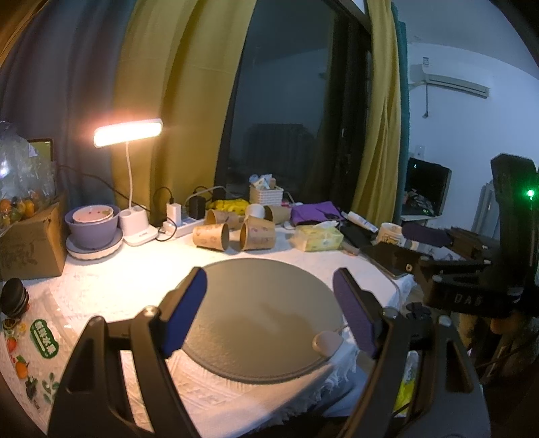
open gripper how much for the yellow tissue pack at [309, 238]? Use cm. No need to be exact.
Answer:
The yellow tissue pack at [309, 238]: about 7 cm.
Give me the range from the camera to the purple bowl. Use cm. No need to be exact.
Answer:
35 cm.
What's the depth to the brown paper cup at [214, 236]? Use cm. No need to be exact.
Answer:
About 50 cm from the camera.
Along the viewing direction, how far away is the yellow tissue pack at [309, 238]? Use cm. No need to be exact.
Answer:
About 55 cm.
